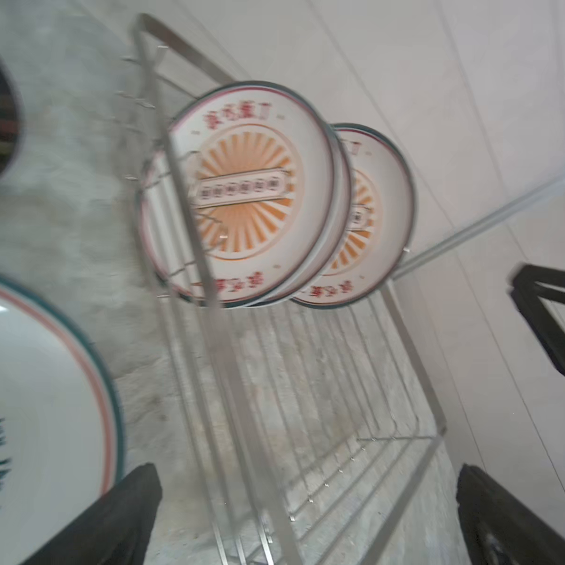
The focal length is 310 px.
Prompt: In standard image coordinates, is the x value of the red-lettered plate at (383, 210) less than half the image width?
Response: no

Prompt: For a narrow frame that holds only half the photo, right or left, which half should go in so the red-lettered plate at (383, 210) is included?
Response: right

